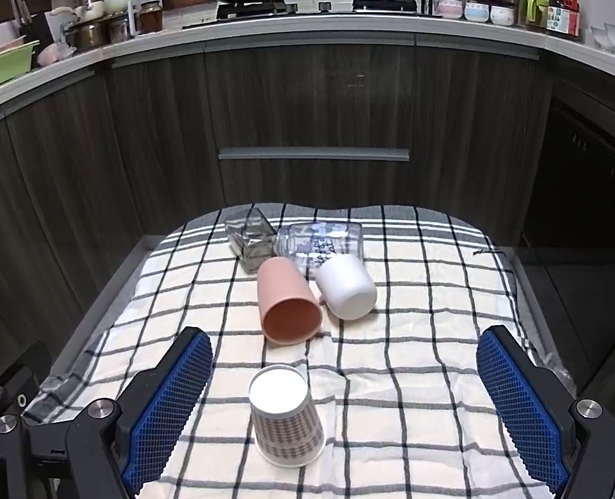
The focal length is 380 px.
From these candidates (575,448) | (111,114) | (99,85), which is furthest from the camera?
(111,114)

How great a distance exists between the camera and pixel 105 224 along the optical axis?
3.774 feet

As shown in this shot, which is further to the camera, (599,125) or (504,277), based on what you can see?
(599,125)

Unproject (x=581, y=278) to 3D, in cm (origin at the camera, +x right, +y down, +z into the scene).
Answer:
(64.6, 7.9, 71.8)

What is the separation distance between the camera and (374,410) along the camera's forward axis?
373mm

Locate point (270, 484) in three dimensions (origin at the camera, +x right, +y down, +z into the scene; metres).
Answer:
(-0.040, 0.225, 0.310)

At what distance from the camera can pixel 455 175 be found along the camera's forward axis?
3.485ft

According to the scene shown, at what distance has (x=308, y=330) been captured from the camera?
460 millimetres

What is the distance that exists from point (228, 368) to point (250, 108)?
825 mm

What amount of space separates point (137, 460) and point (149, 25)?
1678mm

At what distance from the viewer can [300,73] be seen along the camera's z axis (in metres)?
0.95

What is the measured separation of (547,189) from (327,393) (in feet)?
2.93

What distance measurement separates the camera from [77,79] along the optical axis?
2.936ft

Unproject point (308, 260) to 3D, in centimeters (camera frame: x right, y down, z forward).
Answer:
(0.1, 1.6, 53.7)

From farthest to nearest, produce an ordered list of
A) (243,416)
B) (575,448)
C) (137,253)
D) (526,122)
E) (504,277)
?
(137,253) → (526,122) → (504,277) → (243,416) → (575,448)

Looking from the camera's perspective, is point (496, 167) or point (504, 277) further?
point (496, 167)

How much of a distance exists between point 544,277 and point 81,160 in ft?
4.70

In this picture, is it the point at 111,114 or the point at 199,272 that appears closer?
the point at 199,272

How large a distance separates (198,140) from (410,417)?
1.03 meters

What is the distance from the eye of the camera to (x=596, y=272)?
65.0 cm

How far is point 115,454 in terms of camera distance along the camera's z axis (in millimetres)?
68

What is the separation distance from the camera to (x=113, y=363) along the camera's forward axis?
0.43 metres

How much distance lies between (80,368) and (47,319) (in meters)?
0.65
